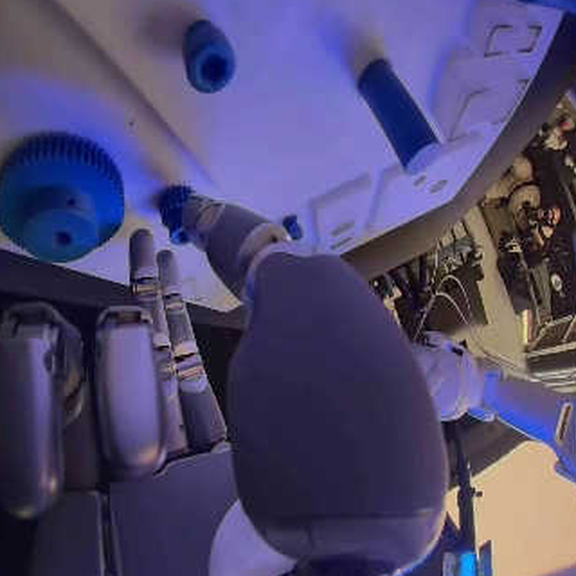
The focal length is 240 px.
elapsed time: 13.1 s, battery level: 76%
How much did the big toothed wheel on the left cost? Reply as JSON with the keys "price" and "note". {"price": null, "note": "The price can't be told from the photo."}
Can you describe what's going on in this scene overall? A grey robotic hand reaches toward a pale surface holding several blue parts, including toothed wheels and cylindrical pieces. The scene is tinted by blue-purple light, and a cluttered area with cables and equipment is visible on the right.
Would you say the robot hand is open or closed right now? The hand looks partly open, with its fingers extended rather than curled into a fist.
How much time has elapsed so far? The elapsed time is 13.1 s.
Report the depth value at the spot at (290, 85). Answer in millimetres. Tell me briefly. Roughly 87 mm from the viewpoint.
